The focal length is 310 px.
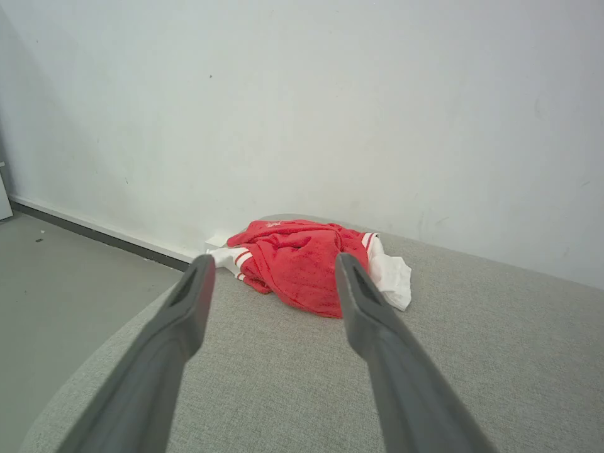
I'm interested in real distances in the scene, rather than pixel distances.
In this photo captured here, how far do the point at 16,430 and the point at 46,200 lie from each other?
86.3 centimetres

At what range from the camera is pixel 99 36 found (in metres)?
0.731

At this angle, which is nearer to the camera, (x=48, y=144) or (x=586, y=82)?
(x=586, y=82)

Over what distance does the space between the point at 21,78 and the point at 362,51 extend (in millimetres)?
1047

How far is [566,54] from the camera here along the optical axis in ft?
1.542

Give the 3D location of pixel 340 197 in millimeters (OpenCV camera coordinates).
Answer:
(85, -63, 701)

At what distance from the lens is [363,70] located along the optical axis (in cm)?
57.8

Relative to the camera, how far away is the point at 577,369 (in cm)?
28.1

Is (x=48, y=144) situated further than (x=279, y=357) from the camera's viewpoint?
Yes

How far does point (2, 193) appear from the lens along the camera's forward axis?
1.062 m

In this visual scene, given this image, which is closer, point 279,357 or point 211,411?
point 211,411

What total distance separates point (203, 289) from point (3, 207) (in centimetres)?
147.7

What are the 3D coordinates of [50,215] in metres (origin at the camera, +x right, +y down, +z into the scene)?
(-0.973, -0.041, 1.135)

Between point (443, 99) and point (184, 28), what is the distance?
56.1 cm

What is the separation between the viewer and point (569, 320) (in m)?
0.349

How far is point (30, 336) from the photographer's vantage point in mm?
717

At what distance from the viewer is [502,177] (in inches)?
22.61

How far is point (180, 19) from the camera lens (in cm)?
64.7

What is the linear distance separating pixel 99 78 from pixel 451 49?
2.758 feet

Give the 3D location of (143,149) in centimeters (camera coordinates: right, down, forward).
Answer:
(-44.2, -21.4, 83.8)

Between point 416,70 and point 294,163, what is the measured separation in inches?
11.87

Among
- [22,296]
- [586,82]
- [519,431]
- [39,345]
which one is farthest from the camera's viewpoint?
[22,296]

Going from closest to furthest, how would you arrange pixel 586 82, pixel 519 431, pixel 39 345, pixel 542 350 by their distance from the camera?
1. pixel 519 431
2. pixel 542 350
3. pixel 586 82
4. pixel 39 345
